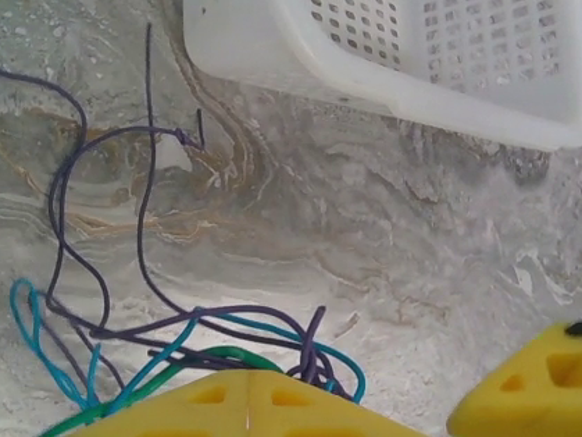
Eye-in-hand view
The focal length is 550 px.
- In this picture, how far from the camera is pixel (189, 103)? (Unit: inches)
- 10.2 inches.
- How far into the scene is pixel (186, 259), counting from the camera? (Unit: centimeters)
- 25.2 centimeters.
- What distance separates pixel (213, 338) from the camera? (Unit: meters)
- 0.259 meters.
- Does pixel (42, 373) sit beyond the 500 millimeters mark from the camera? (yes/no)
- No.
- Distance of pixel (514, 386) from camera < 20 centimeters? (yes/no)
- Yes.
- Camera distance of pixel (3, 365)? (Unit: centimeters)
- 19.2 centimeters.
